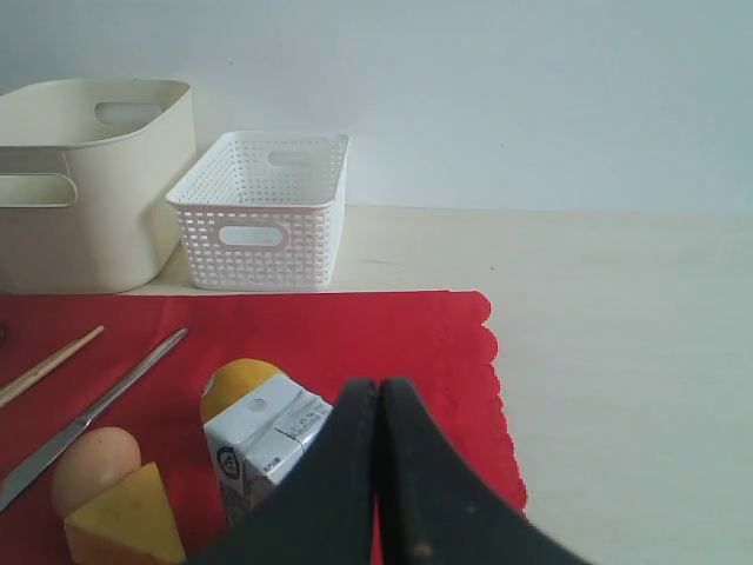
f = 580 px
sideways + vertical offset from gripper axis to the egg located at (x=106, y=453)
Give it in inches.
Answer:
Move 5.7 inches left and 5.3 inches down.
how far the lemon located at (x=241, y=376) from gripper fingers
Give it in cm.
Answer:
I estimate 23.9 centimeters.
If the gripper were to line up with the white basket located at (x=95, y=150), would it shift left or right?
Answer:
Left for the white basket located at (x=95, y=150).
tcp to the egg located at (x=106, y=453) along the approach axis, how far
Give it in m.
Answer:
It's 0.161 meters.
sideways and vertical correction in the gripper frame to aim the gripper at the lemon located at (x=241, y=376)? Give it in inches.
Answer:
Move 3.0 inches left and 4.3 inches down.
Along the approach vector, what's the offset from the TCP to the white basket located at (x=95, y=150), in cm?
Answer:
Roughly 35.5 centimeters.
